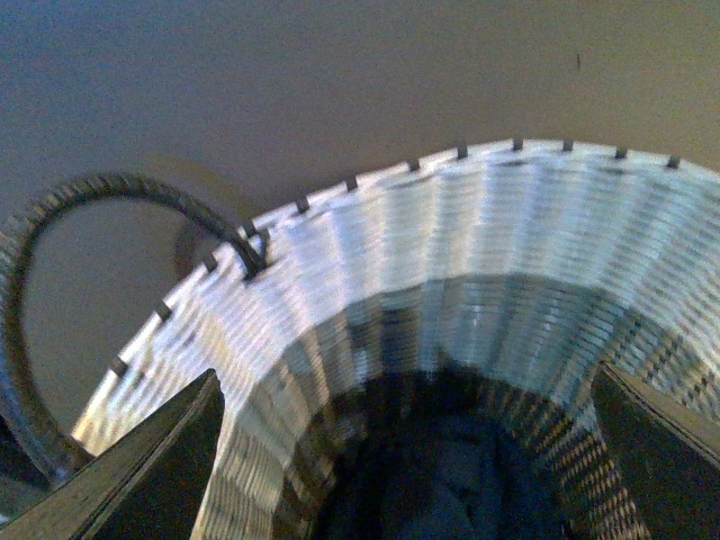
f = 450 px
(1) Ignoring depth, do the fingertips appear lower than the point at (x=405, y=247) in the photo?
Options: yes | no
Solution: yes
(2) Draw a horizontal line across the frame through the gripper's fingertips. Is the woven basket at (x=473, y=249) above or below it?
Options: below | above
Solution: above
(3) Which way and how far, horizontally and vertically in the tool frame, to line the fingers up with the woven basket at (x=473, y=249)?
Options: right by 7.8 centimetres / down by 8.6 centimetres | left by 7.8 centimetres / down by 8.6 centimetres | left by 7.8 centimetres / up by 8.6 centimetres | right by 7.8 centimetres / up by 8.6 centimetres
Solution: right by 7.8 centimetres / down by 8.6 centimetres
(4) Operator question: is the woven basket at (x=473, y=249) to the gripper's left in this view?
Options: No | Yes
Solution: No
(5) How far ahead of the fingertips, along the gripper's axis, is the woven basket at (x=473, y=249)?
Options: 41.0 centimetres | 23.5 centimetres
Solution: 23.5 centimetres
